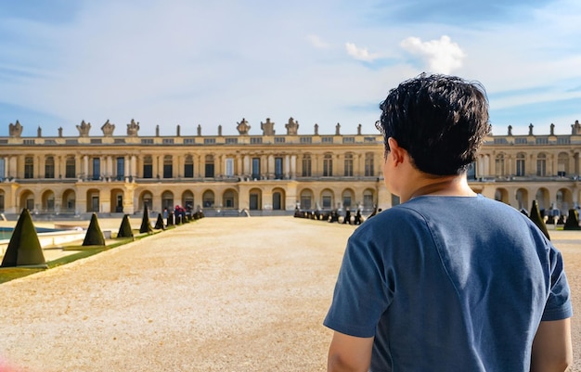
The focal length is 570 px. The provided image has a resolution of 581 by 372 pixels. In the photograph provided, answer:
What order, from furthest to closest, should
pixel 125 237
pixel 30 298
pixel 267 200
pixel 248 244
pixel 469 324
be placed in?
1. pixel 267 200
2. pixel 125 237
3. pixel 248 244
4. pixel 30 298
5. pixel 469 324

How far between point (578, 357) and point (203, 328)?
3.82 meters

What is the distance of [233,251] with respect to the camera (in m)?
14.9

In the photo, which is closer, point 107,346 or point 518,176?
point 107,346

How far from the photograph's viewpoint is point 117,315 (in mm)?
7043

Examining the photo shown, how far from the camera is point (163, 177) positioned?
61219 millimetres

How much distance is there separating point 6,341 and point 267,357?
2712 millimetres

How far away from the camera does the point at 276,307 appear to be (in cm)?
759

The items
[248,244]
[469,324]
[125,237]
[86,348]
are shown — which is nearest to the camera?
[469,324]

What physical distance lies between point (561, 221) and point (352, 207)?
98.0 ft

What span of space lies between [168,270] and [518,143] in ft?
189

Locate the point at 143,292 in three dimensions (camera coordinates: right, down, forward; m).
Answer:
(-2.27, 1.64, 8.71)

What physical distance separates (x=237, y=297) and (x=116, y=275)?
3410mm

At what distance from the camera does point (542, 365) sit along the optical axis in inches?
71.6

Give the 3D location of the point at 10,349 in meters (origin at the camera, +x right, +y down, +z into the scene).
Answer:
(-2.71, 1.58, 5.47)

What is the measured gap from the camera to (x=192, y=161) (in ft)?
202

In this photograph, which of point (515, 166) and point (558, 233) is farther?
point (515, 166)

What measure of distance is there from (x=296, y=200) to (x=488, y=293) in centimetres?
5791

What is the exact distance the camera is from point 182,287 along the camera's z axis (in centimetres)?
921

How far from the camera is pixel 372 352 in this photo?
5.61 feet

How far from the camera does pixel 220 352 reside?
545 centimetres

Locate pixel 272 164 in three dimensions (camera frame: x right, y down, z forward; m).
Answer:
(-1.94, -2.29, 60.69)

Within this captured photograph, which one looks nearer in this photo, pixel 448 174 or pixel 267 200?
pixel 448 174
